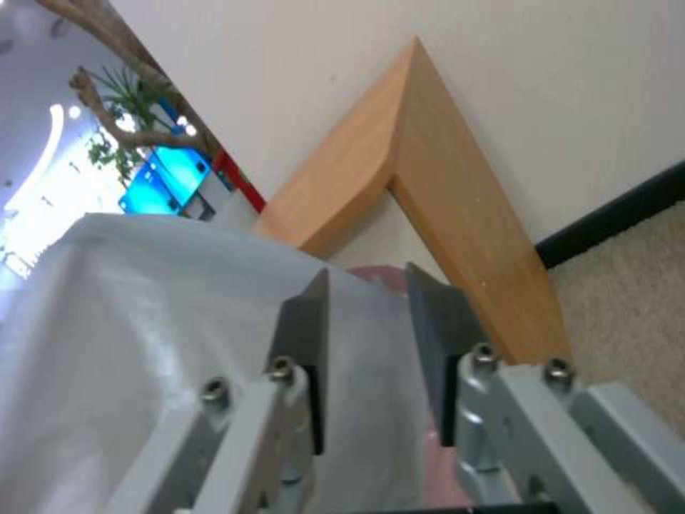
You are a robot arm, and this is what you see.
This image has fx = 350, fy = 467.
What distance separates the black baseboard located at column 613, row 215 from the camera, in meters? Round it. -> 0.65 m
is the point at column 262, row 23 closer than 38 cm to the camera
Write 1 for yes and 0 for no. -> 0
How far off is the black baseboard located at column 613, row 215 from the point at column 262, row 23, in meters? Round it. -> 0.70 m
